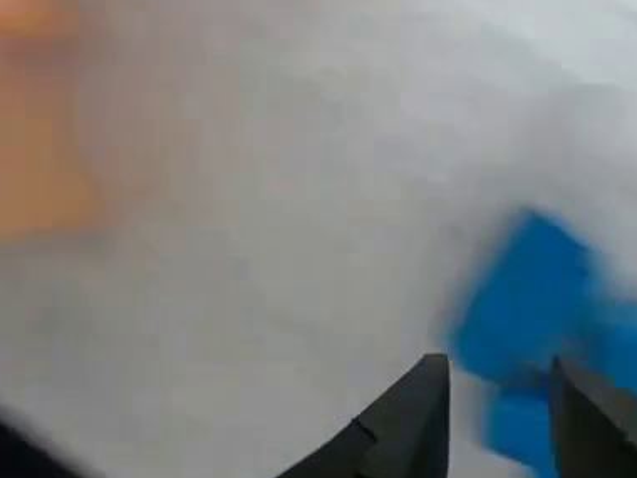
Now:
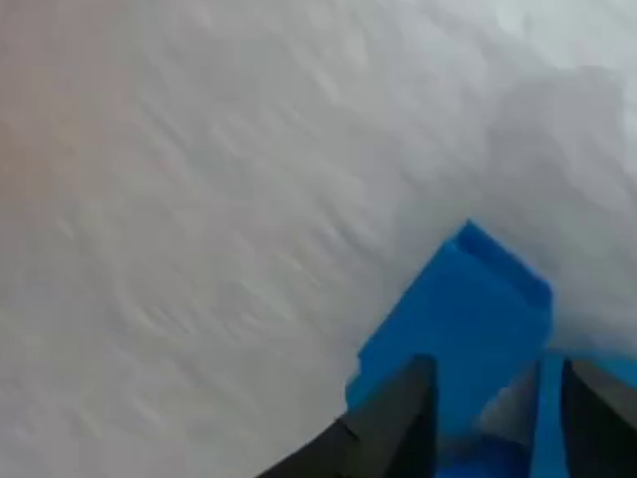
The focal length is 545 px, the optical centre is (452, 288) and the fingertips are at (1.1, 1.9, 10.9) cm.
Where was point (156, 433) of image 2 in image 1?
[282, 389]
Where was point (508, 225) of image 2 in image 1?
[560, 205]
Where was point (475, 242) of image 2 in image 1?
[540, 228]
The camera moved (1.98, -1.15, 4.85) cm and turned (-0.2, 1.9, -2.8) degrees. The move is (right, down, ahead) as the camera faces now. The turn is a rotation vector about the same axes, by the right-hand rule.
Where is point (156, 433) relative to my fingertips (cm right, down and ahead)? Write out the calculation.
Same point in image 1: (282, 389)
Lens distortion: small
With the camera's turn undone = (282, 389) rotated by (0.2, -1.9, 2.8) degrees = (257, 379)
Disparity in x = 257 - 156 = 101 px
Pixels from centre = 257 - 452 = -195 px
Depth = (focal length * move right - pixels from centre * move ahead) / disparity = (545 * 1.98 - (-195) * 4.85) / 101 = (1079.1 - (-945.75)) / 101 = 2024.85 / 101 = 20.0 cm
Right of the camera = (x - centre x) * depth / focal length = (156 - 452) * 20.0 / 545 = -10.9 cm
Down from the camera = (y - centre y) * depth / focal length = (433 - 288) * 20.0 / 545 = 5.3 cm
Offset = (right, down, depth) - fingertips = (-10.9, 5.3, 20.0) - (1.1, 1.9, 10.9) = (-12.0, 3.4, 9.1) cm
Between the fingers? no
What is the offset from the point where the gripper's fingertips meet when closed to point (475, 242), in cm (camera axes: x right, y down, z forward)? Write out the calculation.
Same point in image 1: (540, 228)
Lens distortion: small
With the camera's turn undone = (540, 228) rotated by (0.2, -1.9, 2.8) degrees = (524, 230)
Disparity in x = 524 - 475 = 49 px
Pixels from centre = 524 - 452 = 72 px
Depth = (focal length * move right - pixels from centre * move ahead) / disparity = (545 * 1.98 - 72 * 4.85) / 49 = (1079.1 - 349.2) / 49 = 729.9 / 49 = 14.9 cm
Right of the camera = (x - centre x) * depth / focal length = (475 - 452) * 14.9 / 545 = 0.6 cm
Down from the camera = (y - centre y) * depth / focal length = (242 - 288) * 14.9 / 545 = -1.3 cm
Offset = (right, down, depth) - fingertips = (0.6, -1.3, 14.9) - (1.1, 1.9, 10.9) = (-0.5, -3.2, 4.0) cm
Between the fingers? no
